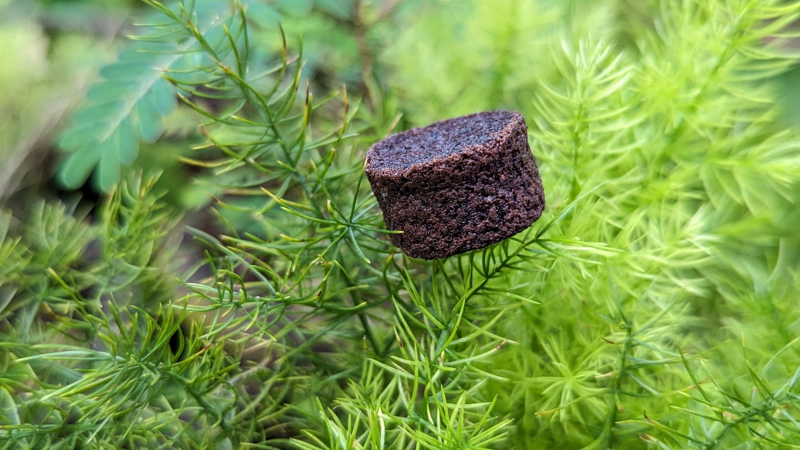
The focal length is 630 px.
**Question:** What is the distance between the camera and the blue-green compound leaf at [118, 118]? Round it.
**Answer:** ~13 cm.

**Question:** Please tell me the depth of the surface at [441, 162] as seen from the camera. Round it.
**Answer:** ~7 cm.

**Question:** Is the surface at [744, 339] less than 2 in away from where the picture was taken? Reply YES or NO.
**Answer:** NO.

